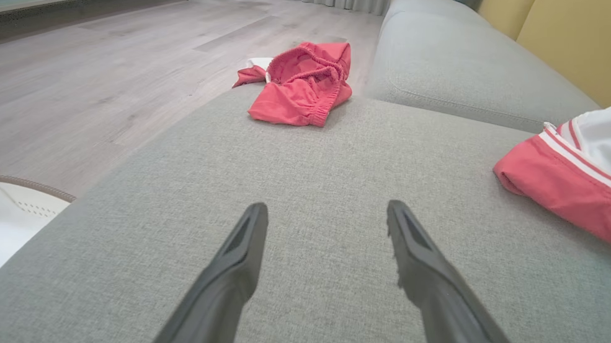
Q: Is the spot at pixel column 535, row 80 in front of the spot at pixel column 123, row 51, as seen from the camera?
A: yes
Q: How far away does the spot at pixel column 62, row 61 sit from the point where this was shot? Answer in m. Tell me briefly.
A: Roughly 1.40 m from the viewpoint.
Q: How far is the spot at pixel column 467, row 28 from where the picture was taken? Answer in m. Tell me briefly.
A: Estimated at 1.16 m.
